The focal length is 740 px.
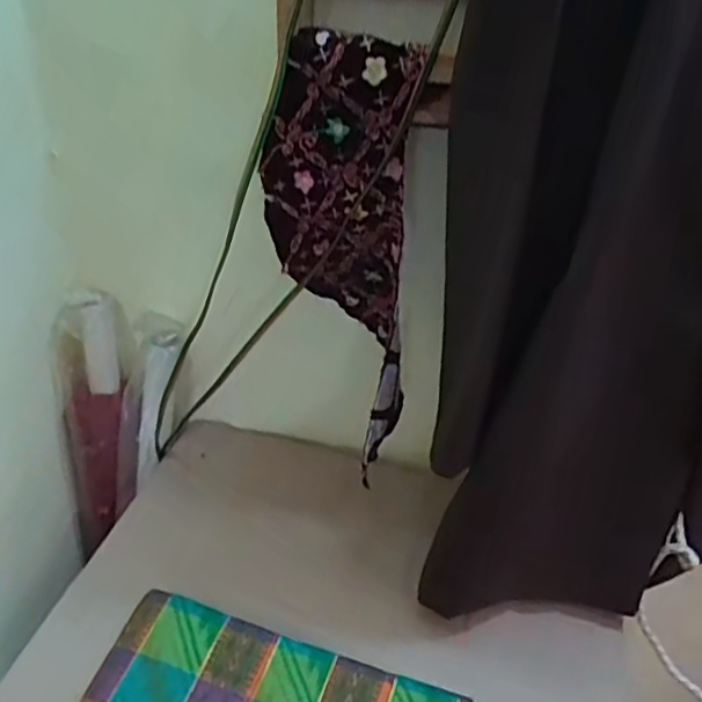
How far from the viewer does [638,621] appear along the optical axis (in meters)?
0.640

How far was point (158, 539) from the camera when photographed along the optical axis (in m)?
0.651

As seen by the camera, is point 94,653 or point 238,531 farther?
point 238,531

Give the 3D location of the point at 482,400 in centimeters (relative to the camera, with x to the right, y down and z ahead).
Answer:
(8.9, 3.3, 50.4)

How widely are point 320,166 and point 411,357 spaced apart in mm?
272

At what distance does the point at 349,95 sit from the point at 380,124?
28 mm

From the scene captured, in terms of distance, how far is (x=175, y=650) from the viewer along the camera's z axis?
22.36 inches

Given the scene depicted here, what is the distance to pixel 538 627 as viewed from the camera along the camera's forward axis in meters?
0.638

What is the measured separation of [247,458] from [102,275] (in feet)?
0.771

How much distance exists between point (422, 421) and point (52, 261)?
40.4 cm

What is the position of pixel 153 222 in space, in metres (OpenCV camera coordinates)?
(-0.148, -0.096, 0.556)

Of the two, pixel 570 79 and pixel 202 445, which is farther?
pixel 202 445

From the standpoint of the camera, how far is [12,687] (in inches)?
21.94

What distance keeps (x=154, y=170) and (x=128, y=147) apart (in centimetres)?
2.4

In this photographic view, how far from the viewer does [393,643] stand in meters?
0.626

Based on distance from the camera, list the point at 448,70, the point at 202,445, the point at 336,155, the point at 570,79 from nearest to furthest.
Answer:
the point at 570,79 → the point at 448,70 → the point at 336,155 → the point at 202,445

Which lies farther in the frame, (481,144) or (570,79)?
(481,144)

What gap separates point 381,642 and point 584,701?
17.5cm

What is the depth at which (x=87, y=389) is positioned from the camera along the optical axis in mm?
736

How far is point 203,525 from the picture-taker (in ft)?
2.199

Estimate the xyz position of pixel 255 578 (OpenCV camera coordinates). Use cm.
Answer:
(-8.3, 19.7, 64.2)

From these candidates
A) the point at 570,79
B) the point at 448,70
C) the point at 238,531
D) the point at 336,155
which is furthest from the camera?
the point at 238,531

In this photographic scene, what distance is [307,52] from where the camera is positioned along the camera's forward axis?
47.3 cm
